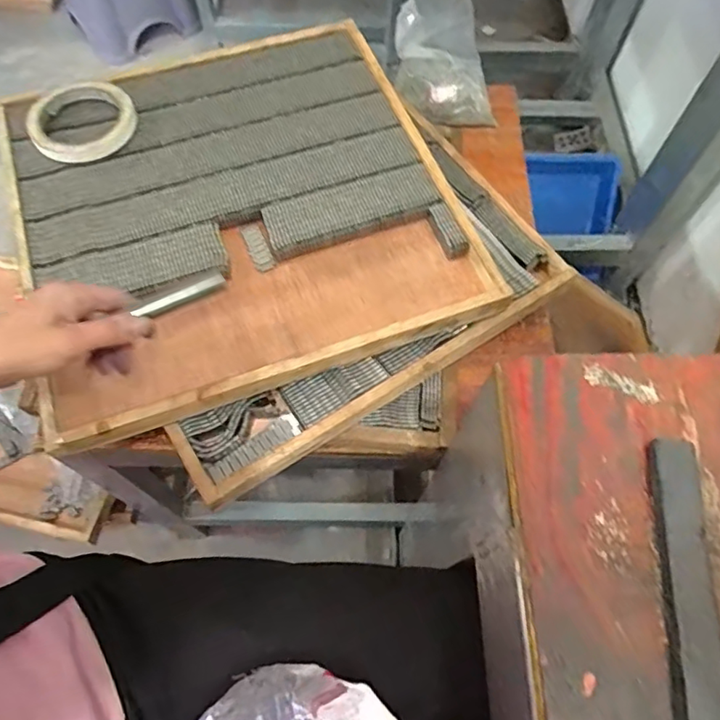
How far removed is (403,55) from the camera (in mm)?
685

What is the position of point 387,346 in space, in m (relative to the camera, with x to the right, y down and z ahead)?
(0.024, -0.012, 0.506)

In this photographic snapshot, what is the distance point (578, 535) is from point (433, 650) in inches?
8.09

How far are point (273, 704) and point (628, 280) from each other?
1.05 m

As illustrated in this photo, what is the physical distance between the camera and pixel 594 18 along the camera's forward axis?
4.086ft

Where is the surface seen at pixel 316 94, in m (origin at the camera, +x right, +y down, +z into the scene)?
(-0.047, -0.281, 0.614)

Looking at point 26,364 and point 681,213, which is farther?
point 681,213

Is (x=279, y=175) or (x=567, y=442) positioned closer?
(x=567, y=442)

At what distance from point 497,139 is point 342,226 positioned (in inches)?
11.66

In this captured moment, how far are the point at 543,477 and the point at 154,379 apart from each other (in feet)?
1.14

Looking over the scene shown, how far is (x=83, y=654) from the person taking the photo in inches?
15.93

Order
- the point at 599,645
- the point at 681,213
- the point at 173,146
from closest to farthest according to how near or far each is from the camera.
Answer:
1. the point at 599,645
2. the point at 173,146
3. the point at 681,213

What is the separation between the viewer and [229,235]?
54.6 centimetres

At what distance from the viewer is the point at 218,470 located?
1.652ft

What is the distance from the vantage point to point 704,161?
0.89 metres

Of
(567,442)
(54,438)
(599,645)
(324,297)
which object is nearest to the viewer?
(599,645)

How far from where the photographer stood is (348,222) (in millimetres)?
545

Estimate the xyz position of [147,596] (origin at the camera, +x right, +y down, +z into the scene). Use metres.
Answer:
(-0.168, 0.187, 0.459)

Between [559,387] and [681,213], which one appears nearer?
[559,387]

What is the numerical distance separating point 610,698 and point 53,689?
340 millimetres

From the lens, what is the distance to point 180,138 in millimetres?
588

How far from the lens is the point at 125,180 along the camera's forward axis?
22.45 inches

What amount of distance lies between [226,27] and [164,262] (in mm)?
998
